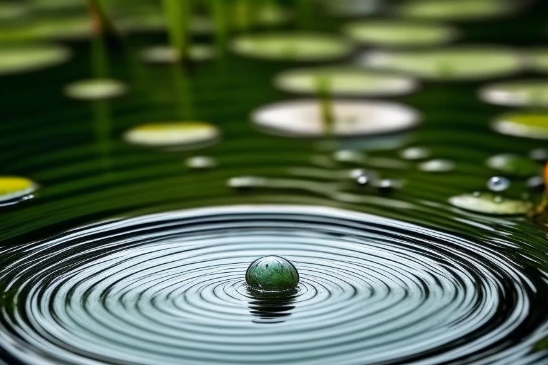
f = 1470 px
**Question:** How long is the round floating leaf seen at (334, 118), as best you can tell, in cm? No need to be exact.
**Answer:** ~9 centimeters.

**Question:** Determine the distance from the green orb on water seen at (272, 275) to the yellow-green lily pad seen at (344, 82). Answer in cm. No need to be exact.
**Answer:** ~32 centimeters.

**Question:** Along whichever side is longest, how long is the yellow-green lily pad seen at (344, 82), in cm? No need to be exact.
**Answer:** ~8 centimeters.

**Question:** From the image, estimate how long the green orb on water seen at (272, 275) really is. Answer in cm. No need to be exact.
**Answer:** ~2 centimeters.

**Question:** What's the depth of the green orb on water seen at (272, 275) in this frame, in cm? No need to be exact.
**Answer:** ~53 centimeters.

